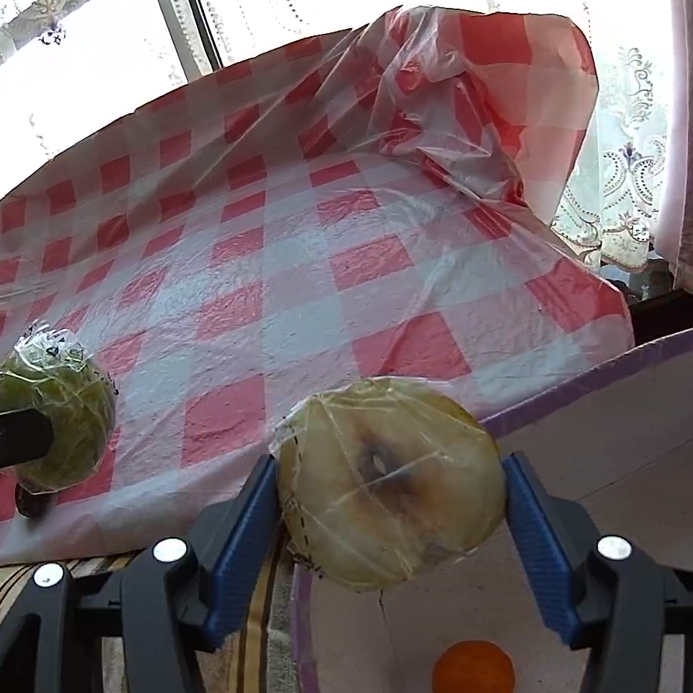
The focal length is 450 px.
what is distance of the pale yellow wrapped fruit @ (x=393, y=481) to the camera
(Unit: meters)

roughly 0.112 m

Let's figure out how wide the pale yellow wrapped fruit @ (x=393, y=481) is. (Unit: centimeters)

roughly 6.0 cm

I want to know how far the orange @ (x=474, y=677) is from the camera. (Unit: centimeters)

roughly 17.5 cm

